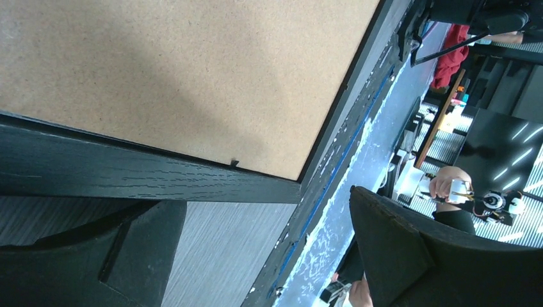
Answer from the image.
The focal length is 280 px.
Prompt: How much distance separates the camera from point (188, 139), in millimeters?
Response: roughly 123 millimeters

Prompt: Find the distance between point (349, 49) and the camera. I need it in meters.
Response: roughly 0.225 meters

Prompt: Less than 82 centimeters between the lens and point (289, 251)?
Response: yes

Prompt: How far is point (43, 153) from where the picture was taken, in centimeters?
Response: roughly 7.7 centimeters

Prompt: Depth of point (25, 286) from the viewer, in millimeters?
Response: roughly 55 millimeters

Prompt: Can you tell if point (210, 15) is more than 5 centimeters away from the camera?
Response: yes

